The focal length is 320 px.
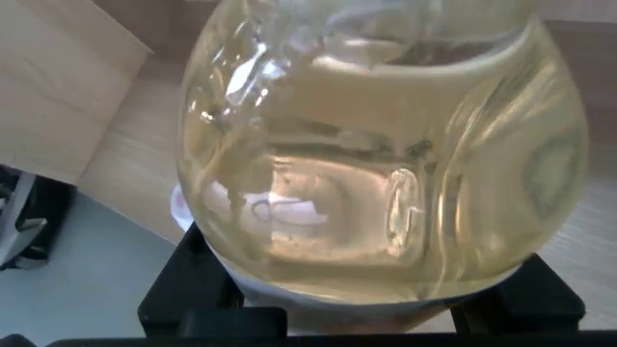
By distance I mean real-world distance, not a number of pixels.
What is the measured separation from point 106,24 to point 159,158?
10.87 inches

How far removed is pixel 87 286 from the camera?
143.8 centimetres

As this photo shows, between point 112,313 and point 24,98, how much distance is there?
1.172 meters

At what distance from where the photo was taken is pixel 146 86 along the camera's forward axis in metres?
0.667

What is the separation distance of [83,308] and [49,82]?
129.3 centimetres

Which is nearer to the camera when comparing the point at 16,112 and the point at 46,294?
the point at 16,112

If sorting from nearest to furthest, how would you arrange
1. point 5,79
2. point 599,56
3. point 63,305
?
point 599,56
point 5,79
point 63,305

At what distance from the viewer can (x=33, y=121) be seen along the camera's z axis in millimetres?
538

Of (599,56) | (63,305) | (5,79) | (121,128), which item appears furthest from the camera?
(63,305)

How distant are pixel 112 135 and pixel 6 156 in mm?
170

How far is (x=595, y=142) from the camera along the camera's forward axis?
355mm

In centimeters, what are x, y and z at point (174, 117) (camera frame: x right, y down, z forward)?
(-26.0, -10.7, 60.3)

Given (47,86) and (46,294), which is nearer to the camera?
(47,86)

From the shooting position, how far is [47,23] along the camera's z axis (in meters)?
0.516

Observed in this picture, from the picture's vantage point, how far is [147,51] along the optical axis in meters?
0.669

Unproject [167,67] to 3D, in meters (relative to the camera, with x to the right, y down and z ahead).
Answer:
(-0.301, -0.223, 0.663)

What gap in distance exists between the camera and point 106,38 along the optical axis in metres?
0.594

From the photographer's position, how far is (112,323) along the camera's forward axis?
132.9cm

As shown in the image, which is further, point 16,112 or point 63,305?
point 63,305

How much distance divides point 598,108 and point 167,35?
75.0 cm

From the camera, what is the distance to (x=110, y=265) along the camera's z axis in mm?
1435

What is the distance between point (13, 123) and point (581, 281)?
821 mm

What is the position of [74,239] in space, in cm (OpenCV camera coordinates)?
(-117.3, 33.6, 155.0)
